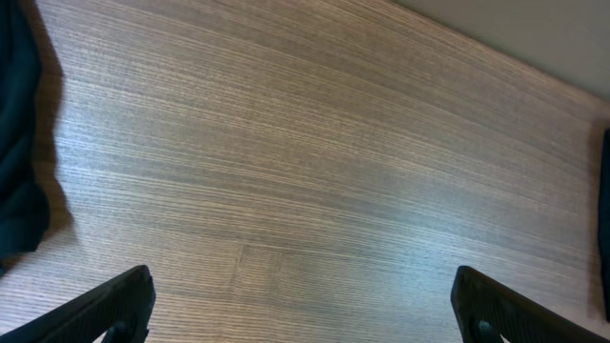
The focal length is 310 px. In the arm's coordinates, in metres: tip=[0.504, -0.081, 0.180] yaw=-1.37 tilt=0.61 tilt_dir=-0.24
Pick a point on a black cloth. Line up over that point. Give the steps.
Black cloth: at (24, 205)
Spot straight below the gripper: (243, 227)
Gap right in the picture ≈ -0.151 m
Gap up in the picture ≈ 0.019 m
Picture right, in the arm's axes = (cos(yaw), sin(yaw)) = (cos(-1.37), sin(-1.37)) = (0.199, -0.980)
Picture up, in the arm's axes = (-sin(yaw), cos(yaw)) = (0.980, 0.199)
Move = gap right * picture right + gap up * picture up = -0.151 * (0.199, -0.980) + 0.019 * (0.980, 0.199) = (-0.011, 0.152) m
Goal = tip + move = (0.504, -0.081) + (-0.011, 0.152) = (0.493, 0.071) m
Length of the move = sqrt((-0.011)^2 + 0.152^2) = 0.152 m
Lined up before the move (within 0.02 m)? 0.152 >= 0.02, so no
